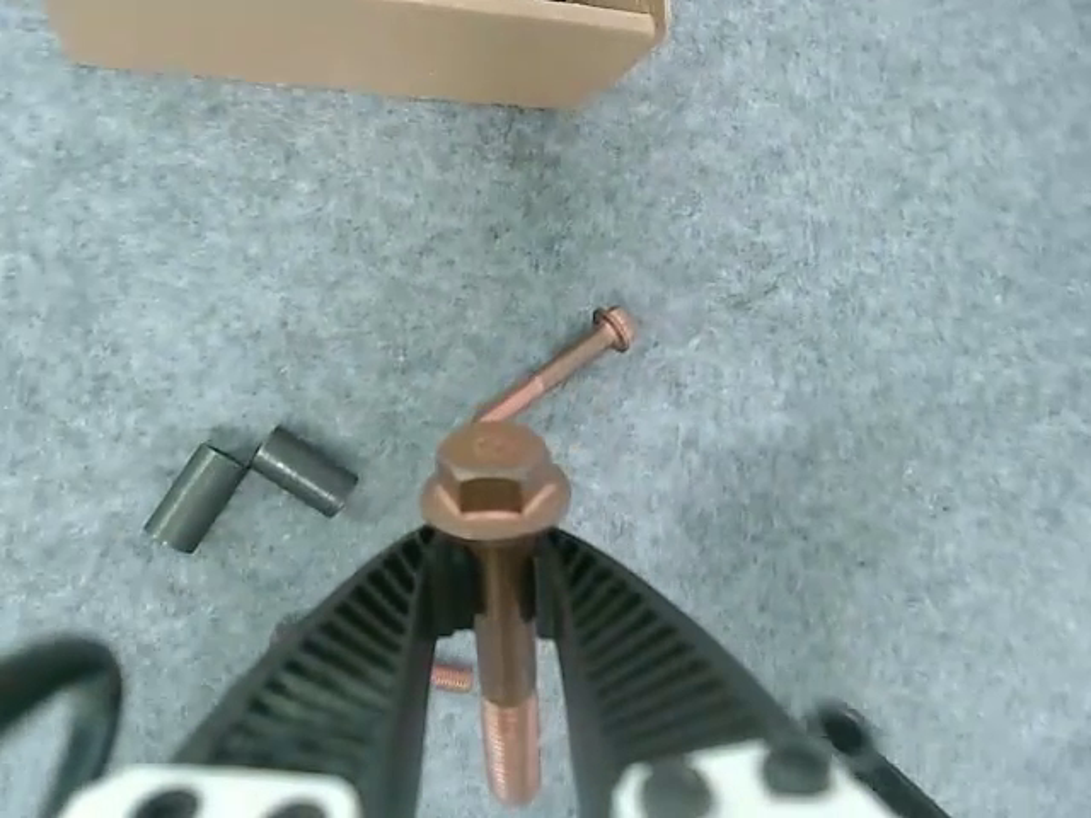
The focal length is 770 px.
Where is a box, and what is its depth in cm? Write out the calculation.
Pixel: (508, 51)
Endpoints: (67, 53), (646, 53)
Apparent span = 646 − 67 = 579 px
Physical span ≈ 19.3 cm
Depth = focal length × physical span / apparent span = 770 × 19.3 / 579 = 25.7 cm
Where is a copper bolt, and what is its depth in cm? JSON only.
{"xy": [611, 324], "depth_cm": 30.9}
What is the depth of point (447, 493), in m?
0.12
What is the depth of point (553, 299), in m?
0.31
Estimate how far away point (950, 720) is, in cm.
37.7
